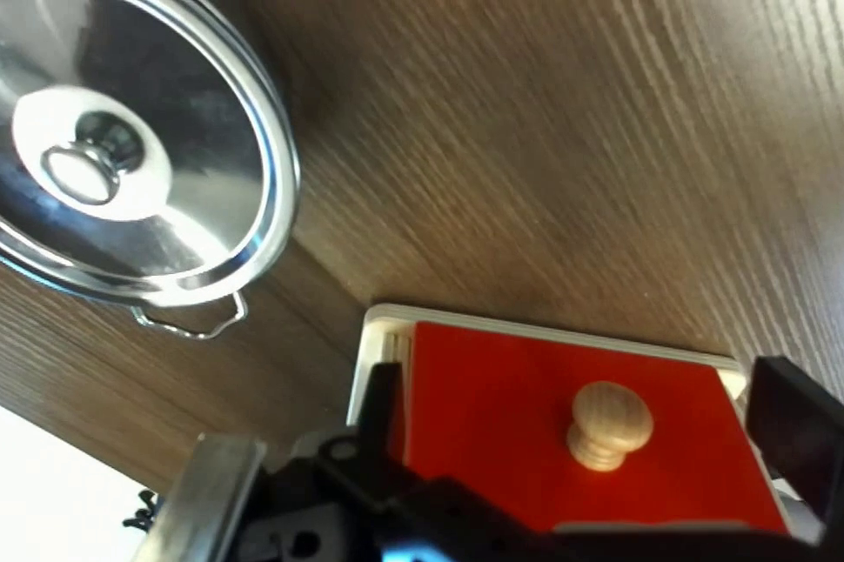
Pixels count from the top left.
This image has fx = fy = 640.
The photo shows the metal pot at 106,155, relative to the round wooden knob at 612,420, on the left.
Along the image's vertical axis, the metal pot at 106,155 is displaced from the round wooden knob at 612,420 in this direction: up.
